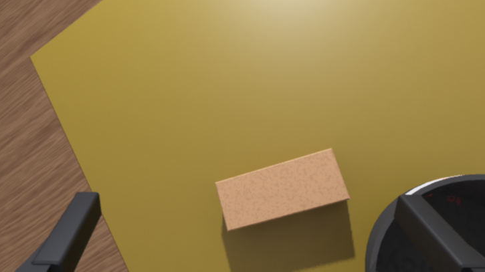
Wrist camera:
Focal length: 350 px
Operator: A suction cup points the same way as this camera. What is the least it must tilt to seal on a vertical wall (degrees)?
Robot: 76 deg
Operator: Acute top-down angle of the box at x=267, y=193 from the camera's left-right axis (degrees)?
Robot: 16 deg
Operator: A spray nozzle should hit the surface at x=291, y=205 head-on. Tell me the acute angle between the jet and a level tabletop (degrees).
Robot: 90 deg
